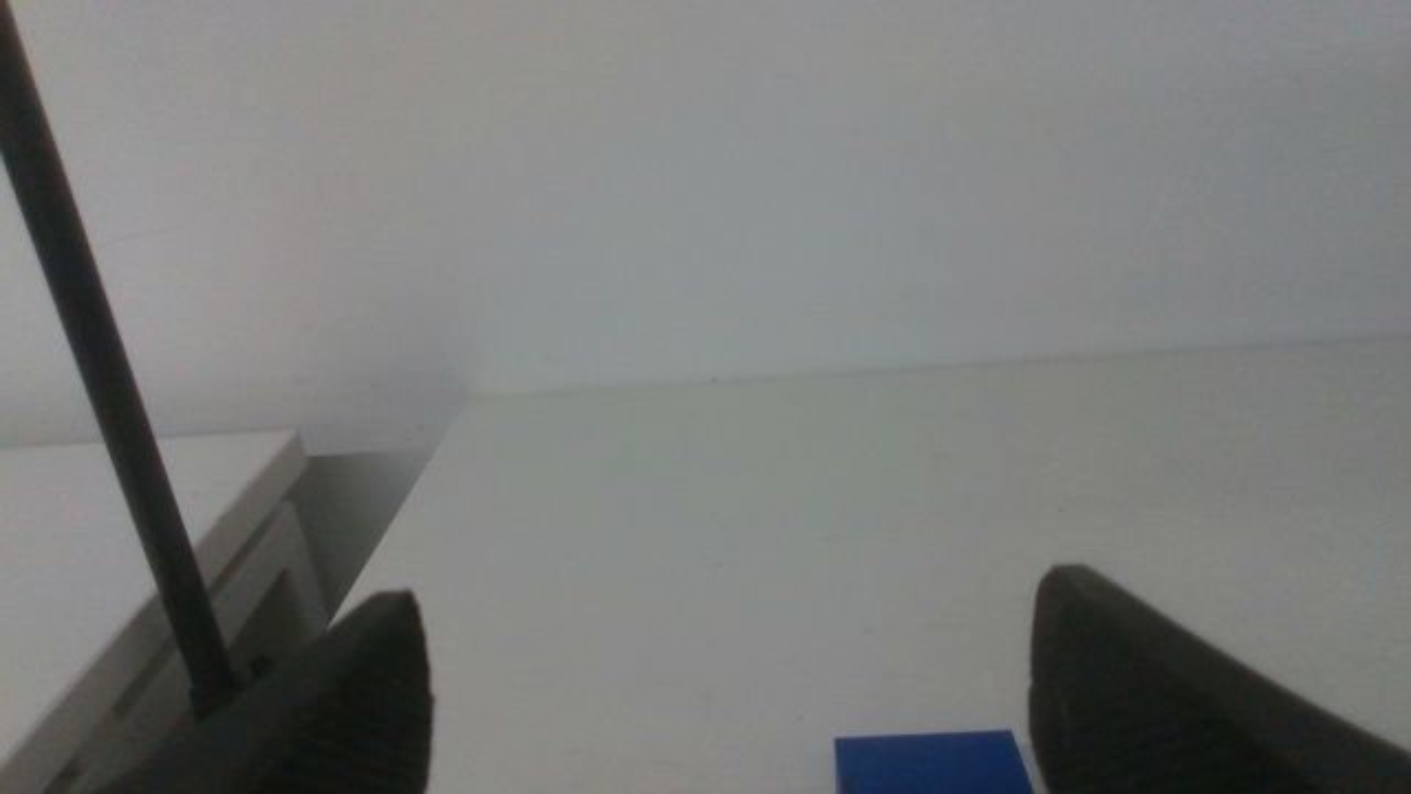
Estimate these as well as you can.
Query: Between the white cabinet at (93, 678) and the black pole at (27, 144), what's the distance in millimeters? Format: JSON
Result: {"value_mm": 218}
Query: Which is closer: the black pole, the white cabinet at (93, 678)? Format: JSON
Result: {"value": "black pole"}
